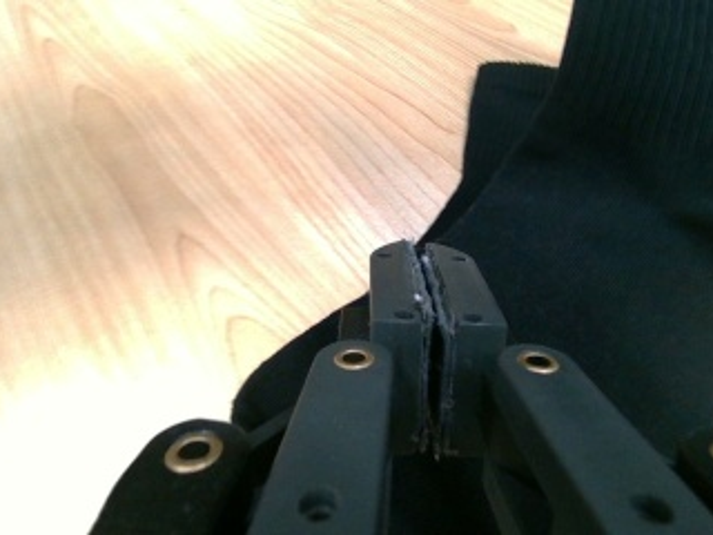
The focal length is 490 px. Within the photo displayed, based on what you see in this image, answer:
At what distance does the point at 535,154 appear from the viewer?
0.192 meters

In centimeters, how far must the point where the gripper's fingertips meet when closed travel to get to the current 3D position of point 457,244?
7.6

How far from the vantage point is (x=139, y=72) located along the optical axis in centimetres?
26.6

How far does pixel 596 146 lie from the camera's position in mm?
180

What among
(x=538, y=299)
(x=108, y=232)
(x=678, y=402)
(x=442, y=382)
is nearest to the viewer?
(x=442, y=382)

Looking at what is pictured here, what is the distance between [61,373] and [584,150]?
0.666 ft

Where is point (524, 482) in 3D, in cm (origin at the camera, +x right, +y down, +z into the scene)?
(2.4, 3.0, 6.7)

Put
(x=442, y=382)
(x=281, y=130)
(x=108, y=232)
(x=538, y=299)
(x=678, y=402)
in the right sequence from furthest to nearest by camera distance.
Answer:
(x=281, y=130) > (x=108, y=232) > (x=538, y=299) > (x=678, y=402) > (x=442, y=382)

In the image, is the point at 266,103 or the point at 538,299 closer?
the point at 538,299

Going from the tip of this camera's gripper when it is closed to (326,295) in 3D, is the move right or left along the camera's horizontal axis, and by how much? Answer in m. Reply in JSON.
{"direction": "left", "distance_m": 0.025}

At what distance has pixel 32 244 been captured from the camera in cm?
19.6

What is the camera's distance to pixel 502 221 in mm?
184

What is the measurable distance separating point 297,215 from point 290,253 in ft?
0.064

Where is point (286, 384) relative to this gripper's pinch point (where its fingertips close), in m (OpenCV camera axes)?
(-0.035, 0.030, 0.039)

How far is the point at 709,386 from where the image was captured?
139 mm

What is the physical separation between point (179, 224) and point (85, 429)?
84mm

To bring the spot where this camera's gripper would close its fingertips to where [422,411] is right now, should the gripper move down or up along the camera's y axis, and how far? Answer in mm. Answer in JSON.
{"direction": "down", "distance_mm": 19}

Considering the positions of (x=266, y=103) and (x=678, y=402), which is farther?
(x=266, y=103)

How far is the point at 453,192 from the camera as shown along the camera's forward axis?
20.5cm

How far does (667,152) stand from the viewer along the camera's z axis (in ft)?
0.555

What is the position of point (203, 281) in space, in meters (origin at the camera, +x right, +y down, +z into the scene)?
(-0.056, 0.005, 0.183)

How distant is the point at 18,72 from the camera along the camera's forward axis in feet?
0.884

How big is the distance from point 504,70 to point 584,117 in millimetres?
90

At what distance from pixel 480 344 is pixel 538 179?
0.432 ft

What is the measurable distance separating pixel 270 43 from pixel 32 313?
0.190 meters

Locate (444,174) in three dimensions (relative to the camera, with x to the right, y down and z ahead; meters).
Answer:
(0.039, -0.041, 0.212)

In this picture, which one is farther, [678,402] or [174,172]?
[174,172]
